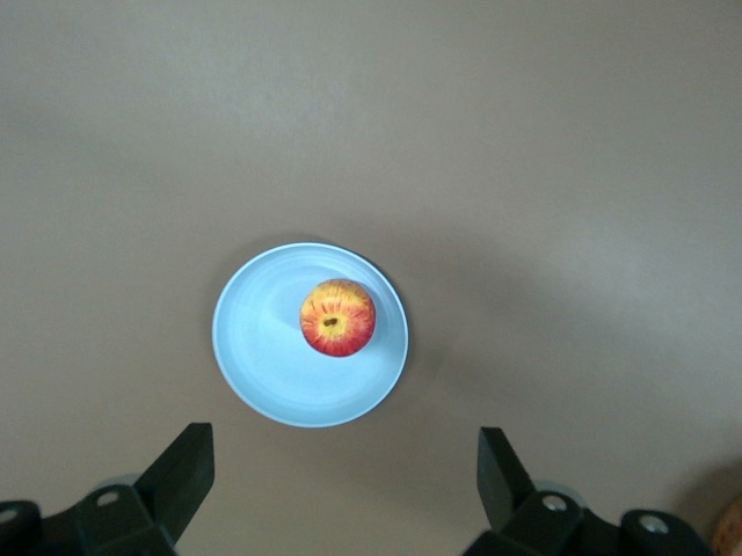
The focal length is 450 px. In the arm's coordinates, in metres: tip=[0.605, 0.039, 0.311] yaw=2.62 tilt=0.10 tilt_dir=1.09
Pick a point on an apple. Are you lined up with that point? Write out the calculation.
Apple: at (339, 312)
Spot straight below the gripper: (362, 296)
Gap right in the picture: about -0.021 m
Gap up in the picture: about -0.012 m
Picture right, in the arm's axes = (cos(yaw), sin(yaw)) = (cos(2.62), sin(2.62)) = (-0.867, 0.498)
Picture up, in the arm's axes = (-sin(yaw), cos(yaw)) = (-0.498, -0.867)
Move = gap right * picture right + gap up * picture up = -0.021 * (-0.867, 0.498) + (-0.012) * (-0.498, -0.867) = (0.024, 0.000) m
New position = tip + move = (0.605, 0.039) + (0.024, 0.000) = (0.629, 0.039) m
Length of the move = sqrt(0.024^2 + 0.000^2) = 0.024 m
Lined up (within 0.02 m)? 0.024 >= 0.02, so no
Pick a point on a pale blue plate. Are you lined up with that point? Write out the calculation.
Pale blue plate: at (299, 387)
Spot straight below the gripper: (362, 296)
Gap right in the picture: about -0.072 m
Gap up in the picture: about -0.110 m
Picture right, in the arm's axes = (cos(yaw), sin(yaw)) = (cos(2.62), sin(2.62)) = (-0.867, 0.498)
Picture up, in the arm's axes = (-sin(yaw), cos(yaw)) = (-0.498, -0.867)
Move = gap right * picture right + gap up * picture up = -0.072 * (-0.867, 0.498) + (-0.110) * (-0.498, -0.867) = (0.117, 0.060) m
New position = tip + move = (0.605, 0.039) + (0.117, 0.060) = (0.722, 0.099) m
Length of the move = sqrt(0.117^2 + 0.060^2) = 0.131 m
Lined up (within 0.02 m)? 0.131 >= 0.02, so no
